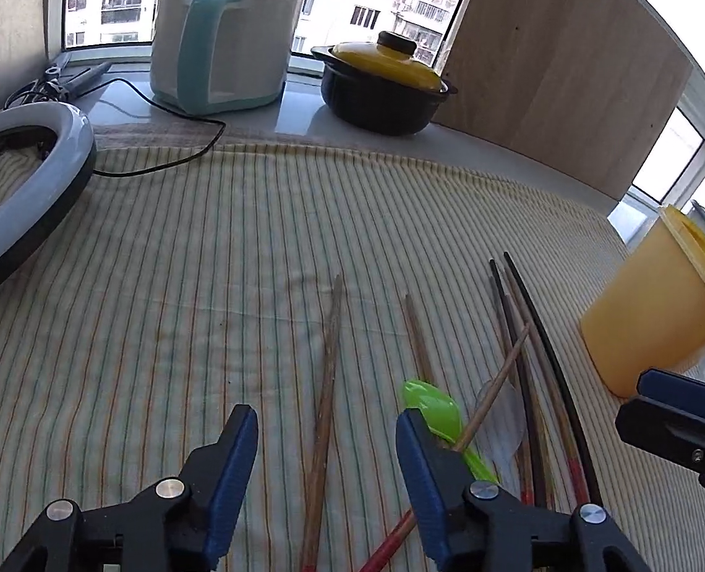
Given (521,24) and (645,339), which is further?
(521,24)

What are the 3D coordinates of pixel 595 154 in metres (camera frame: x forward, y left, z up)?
(0.620, -0.491, 0.274)

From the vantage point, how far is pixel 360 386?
19.6cm

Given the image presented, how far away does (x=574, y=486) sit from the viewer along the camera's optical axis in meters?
0.190

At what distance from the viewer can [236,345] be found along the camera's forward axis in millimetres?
189

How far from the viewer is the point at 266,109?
40.7cm

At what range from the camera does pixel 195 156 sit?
0.278 m

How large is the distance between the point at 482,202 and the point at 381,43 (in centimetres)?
23.0

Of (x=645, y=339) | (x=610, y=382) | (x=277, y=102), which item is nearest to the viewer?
(x=645, y=339)

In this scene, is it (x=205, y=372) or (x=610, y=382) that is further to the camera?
(x=610, y=382)

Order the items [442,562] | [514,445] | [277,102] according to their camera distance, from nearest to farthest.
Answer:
[442,562] < [514,445] < [277,102]

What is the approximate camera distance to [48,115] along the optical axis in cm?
22.0

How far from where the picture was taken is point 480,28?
0.441 meters

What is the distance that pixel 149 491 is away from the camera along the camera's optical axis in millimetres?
65

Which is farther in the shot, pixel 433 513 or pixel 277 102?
pixel 277 102

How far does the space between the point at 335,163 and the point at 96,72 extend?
36.7cm

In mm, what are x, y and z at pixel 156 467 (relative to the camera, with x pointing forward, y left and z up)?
(133, 83, -77)

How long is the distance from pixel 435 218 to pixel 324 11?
42.3 cm

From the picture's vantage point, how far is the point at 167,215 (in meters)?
0.237

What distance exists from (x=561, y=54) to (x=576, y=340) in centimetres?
49.0

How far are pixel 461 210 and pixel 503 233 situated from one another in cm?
4.8

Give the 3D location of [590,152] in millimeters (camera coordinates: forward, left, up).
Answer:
(615, -474, 273)

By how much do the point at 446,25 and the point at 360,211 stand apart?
47.0 centimetres
